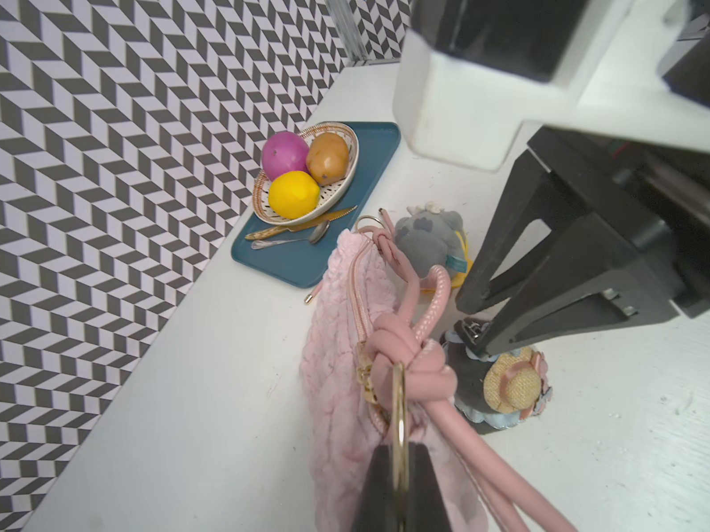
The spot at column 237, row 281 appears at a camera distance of 484 millimeters.
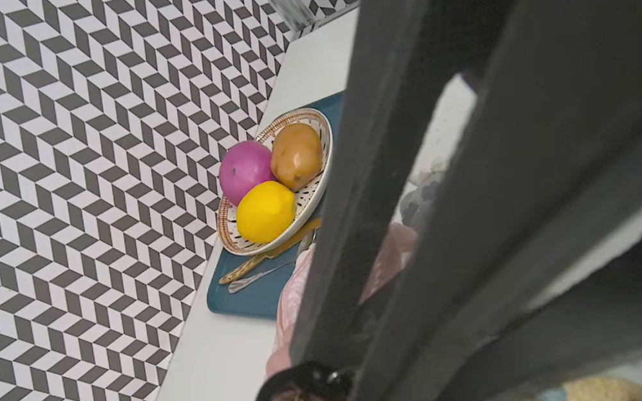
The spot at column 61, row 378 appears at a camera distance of 498 millimeters.
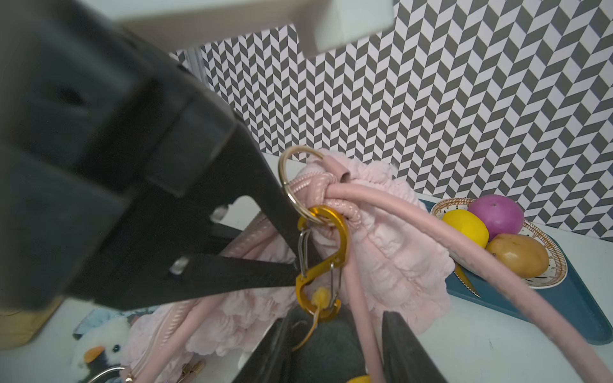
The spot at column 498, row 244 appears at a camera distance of 327 millimeters.
